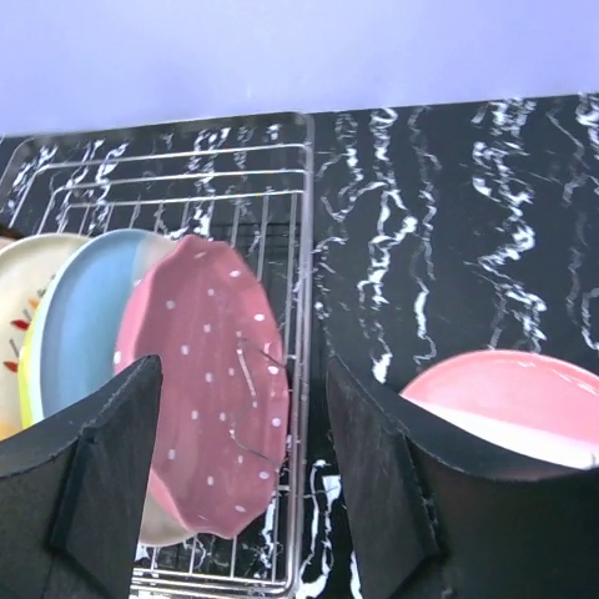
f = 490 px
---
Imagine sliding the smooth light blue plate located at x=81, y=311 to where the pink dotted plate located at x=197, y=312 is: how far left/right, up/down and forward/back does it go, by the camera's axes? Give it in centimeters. right 6.4cm / down 0.1cm / forward 4.7cm
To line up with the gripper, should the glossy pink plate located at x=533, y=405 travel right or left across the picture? left
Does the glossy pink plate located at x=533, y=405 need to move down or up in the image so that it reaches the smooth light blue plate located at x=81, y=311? up
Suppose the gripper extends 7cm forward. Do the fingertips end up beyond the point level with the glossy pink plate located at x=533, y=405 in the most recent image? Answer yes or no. no
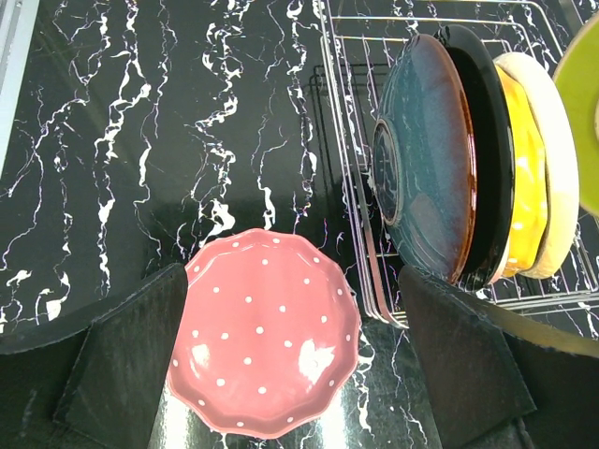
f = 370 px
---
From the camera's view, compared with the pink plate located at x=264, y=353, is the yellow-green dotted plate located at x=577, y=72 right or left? right
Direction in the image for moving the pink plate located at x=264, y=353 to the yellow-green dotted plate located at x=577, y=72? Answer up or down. up
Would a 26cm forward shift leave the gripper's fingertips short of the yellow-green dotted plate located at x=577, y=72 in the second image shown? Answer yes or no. no
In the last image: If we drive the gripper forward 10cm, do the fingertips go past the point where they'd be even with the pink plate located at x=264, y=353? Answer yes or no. yes
